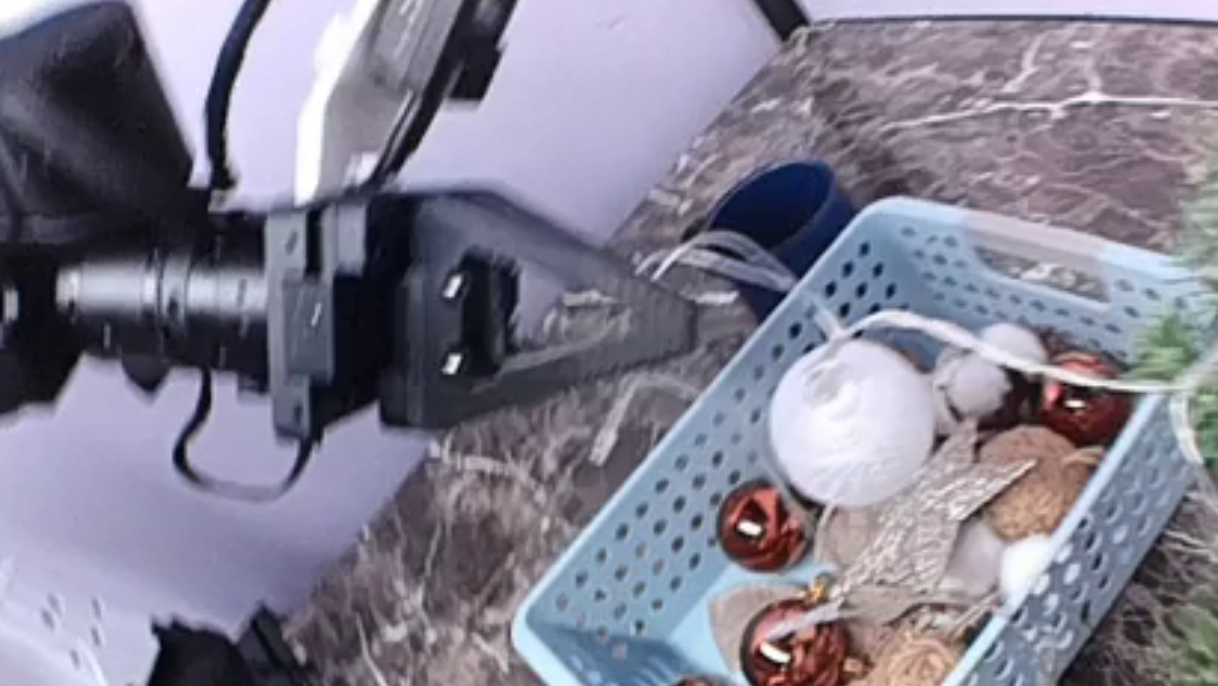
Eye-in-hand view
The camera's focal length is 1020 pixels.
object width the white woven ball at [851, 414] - 48 mm
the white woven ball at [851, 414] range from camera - 287 mm
